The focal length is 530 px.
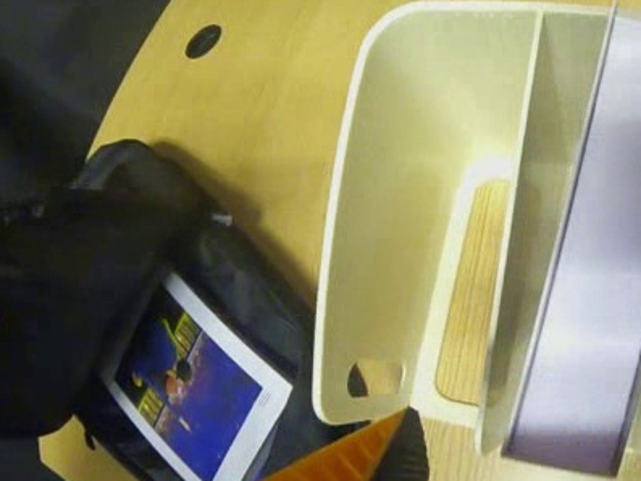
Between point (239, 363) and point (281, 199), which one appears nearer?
point (239, 363)

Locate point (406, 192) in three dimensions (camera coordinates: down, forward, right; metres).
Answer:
(-0.033, 0.310, 0.051)

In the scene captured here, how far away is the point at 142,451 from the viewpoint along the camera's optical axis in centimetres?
45.1

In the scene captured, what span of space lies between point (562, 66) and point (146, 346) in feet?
1.38

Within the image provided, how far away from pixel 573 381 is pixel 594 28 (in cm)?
17.1

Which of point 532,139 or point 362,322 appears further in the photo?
point 362,322

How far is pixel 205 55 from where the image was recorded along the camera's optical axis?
0.62 m

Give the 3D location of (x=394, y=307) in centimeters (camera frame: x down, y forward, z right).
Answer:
(4.8, 32.6, 4.6)

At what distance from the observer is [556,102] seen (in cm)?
23.9

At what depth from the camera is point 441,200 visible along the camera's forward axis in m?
0.36

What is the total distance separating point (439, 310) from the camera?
1.182 feet

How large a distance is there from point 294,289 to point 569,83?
0.29 meters

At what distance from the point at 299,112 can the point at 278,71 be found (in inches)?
3.06

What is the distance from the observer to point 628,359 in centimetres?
10.3

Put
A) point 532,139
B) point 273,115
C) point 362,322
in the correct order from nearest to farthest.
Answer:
point 532,139
point 362,322
point 273,115

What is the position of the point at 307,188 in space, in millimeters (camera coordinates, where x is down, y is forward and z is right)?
(-51, 458, -12)

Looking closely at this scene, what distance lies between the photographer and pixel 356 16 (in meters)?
0.50

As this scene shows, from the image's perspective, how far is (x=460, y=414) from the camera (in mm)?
332

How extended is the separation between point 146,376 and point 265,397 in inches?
5.81

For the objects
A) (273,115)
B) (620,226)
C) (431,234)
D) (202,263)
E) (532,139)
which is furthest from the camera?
(273,115)

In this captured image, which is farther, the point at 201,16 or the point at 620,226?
the point at 201,16

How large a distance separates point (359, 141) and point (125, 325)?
1.069 feet

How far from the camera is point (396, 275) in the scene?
319mm
